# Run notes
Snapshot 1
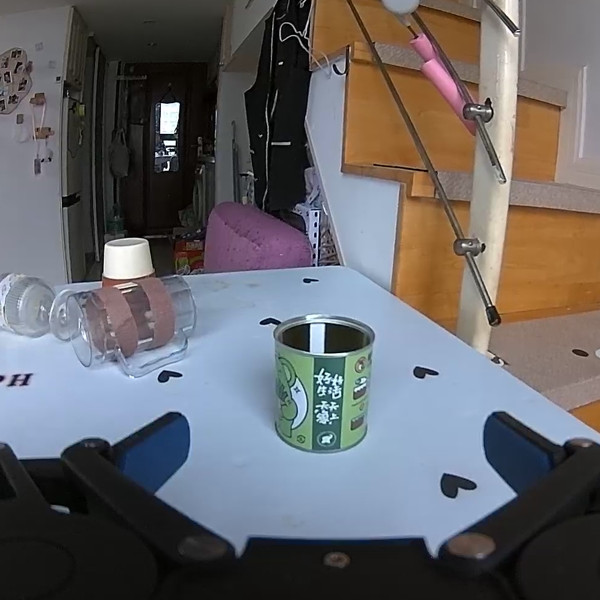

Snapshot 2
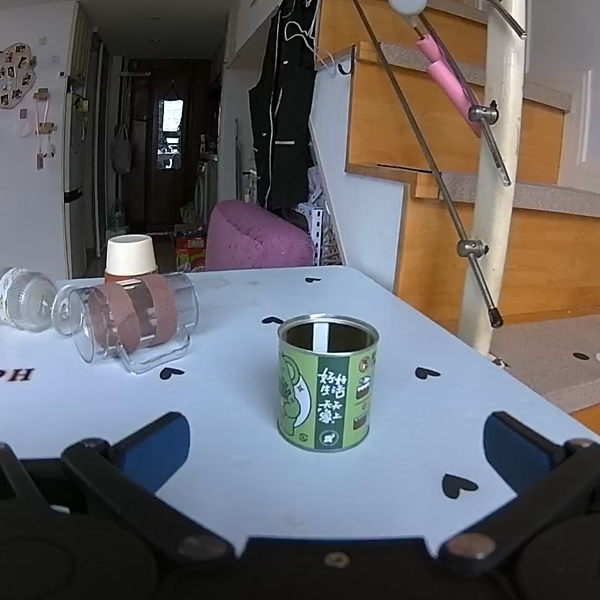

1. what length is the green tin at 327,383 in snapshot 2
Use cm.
10.9 cm
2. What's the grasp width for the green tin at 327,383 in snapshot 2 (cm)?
6.8 cm
